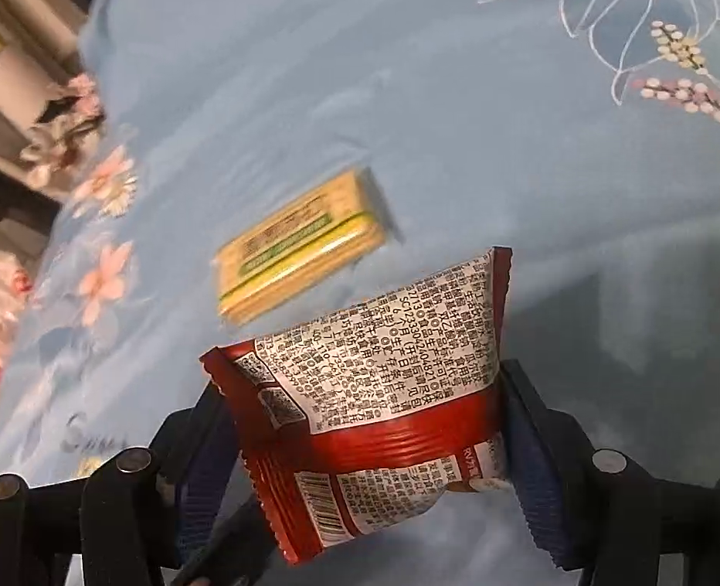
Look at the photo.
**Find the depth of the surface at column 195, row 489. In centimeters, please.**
approximately 7.9 centimeters

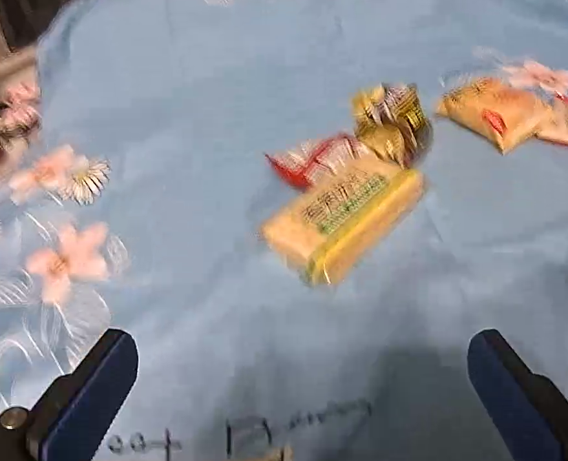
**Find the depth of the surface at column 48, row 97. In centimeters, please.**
approximately 52.6 centimeters

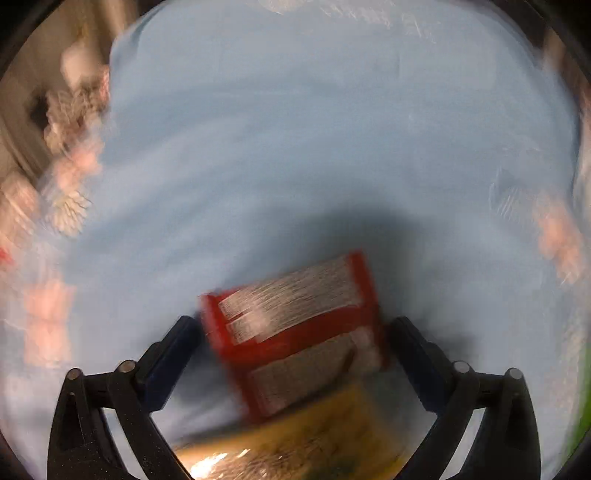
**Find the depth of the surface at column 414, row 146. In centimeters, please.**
approximately 16.6 centimeters

